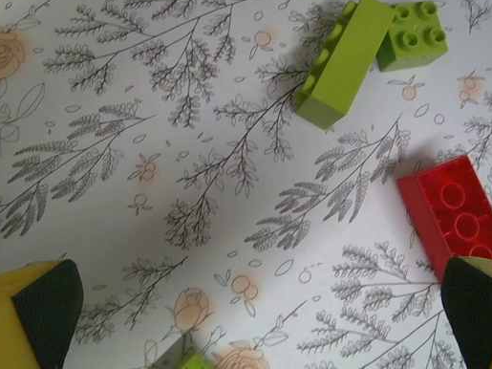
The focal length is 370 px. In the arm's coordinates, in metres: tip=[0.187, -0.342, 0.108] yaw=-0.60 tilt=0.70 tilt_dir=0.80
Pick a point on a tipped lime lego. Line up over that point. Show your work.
Tipped lime lego: at (344, 60)
Going straight down, the gripper lands at: (231, 254)
Gap right in the image ~ 0.051 m
Gap up in the image ~ 0.090 m
Image right, in the arm's axes = (cos(yaw), sin(yaw)) = (cos(-0.60), sin(-0.60)) = (0.825, -0.565)
Image up, in the arm's axes = (-sin(yaw), cos(yaw)) = (0.565, 0.825)
Move = gap right * image right + gap up * image up = 0.051 * (0.825, -0.565) + 0.090 * (0.565, 0.825) = (0.093, 0.045) m
New position = tip + move = (0.187, -0.342) + (0.093, 0.045) = (0.280, -0.297) m
Distance to move = sqrt(0.093**2 + 0.045**2) = 0.103 m
Lined up before moving (within 0.02 m)? 0.103 >= 0.02, so no
